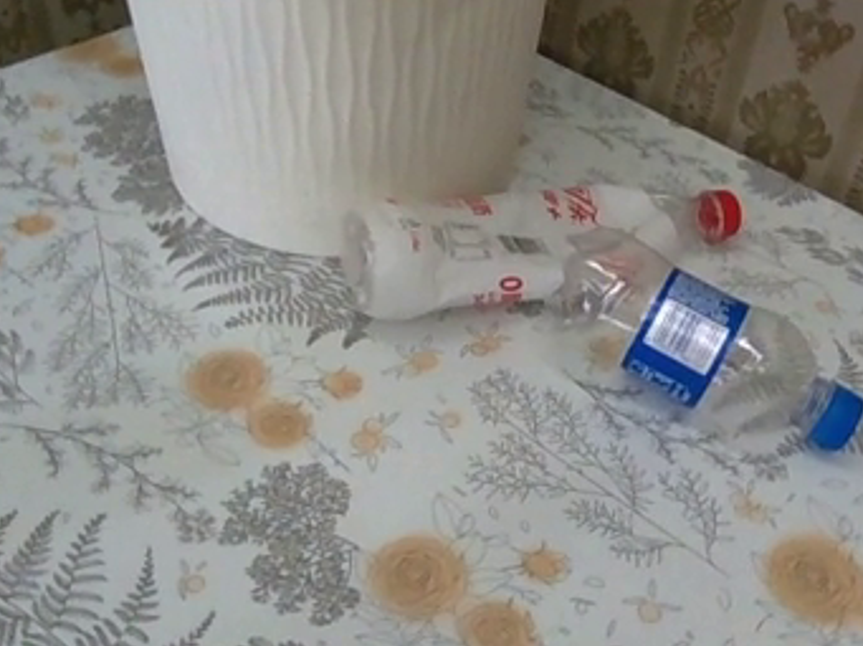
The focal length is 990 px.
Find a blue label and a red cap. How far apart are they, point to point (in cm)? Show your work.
Blue label: pixel (676, 350), depth ≈ 46.4 cm
Red cap: pixel (717, 209), depth ≈ 58.3 cm
Offset in the image plane ≈ 9.1 cm
Depth offset = 58.3 - 46.4 = 11.9 cm
Total distance = √(offset in the image plane² + depth offset²) = √(9.1² + 11.9²) = 15.0 cm
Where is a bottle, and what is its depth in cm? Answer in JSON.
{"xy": [727, 363], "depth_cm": 46.2}
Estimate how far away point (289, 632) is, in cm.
39.3
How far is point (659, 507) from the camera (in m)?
0.45
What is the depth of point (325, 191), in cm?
53.1
